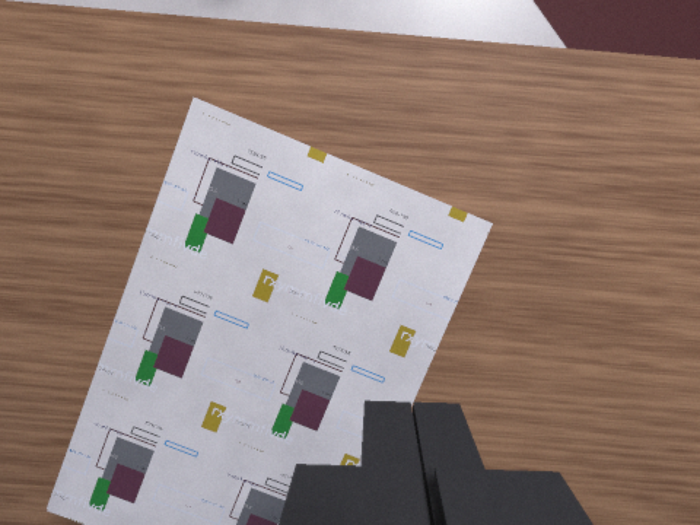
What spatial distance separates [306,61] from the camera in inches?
9.14

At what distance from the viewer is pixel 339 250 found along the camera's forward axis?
9.06 inches

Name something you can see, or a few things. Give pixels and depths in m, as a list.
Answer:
- book [258, 328]: 0.237 m

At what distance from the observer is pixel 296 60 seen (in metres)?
0.232

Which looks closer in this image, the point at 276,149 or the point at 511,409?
the point at 276,149

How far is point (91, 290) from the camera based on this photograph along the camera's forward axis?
251 mm

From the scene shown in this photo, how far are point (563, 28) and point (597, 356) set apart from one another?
45.07 inches

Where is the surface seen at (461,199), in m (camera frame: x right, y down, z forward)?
(0.060, -0.034, 0.237)

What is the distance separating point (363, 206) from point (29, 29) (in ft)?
0.637

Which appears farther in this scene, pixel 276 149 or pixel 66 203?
pixel 66 203

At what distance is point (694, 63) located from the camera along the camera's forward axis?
0.733ft

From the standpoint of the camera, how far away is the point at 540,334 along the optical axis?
0.799 feet

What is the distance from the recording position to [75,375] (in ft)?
0.845

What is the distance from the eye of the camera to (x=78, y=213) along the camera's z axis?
9.71 inches

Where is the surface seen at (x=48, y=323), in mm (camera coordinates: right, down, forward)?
(-166, 34, 254)

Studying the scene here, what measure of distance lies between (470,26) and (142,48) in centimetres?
17.0

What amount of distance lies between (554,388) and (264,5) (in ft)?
0.853
